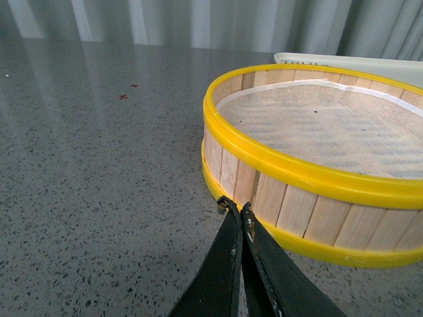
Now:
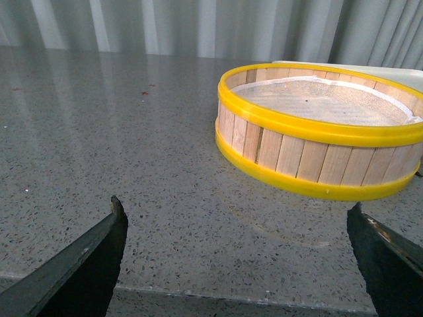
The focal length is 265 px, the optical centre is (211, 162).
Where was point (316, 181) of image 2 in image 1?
[331, 244]
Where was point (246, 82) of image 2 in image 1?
[241, 88]
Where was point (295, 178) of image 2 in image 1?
[302, 238]
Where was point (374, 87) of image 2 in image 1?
[400, 96]
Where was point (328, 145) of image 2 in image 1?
[351, 204]
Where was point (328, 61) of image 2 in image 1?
[337, 50]
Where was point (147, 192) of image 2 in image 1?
[103, 257]
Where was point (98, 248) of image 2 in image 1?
on the gripper
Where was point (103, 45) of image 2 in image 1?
[85, 35]
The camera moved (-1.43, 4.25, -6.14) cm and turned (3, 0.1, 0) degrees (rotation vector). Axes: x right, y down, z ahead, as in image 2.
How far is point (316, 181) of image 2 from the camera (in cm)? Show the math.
Match in image 1: (331, 244)
Lens distortion: small
With the camera's turn undone = (331, 244) rotated by (-3, -0.1, 0) degrees = (333, 259)
Parallax in y = 259 - 181 = 78 px
Pixels from centre = 259 - 162 = 97 px
Depth = (focal length * move down - pixels from centre * move ahead) / parallax = (265 * 4.25 - 97 * (-6.14)) / 78 = (1126.25 - (-595.58)) / 78 = 1721.83 / 78 = 22.1 cm
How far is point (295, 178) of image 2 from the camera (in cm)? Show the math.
Match in image 1: (302, 238)
Lens distortion: small
With the camera's turn undone = (302, 238) rotated by (-3, -0.1, 0) degrees = (303, 253)
Parallax in y = 253 - 178 = 75 px
Pixels from centre = 253 - 162 = 91 px
Depth = (focal length * move down - pixels from centre * move ahead) / parallax = (265 * 4.25 - 91 * (-6.14)) / 75 = (1126.25 - (-558.74)) / 75 = 1684.99 / 75 = 22.5 cm
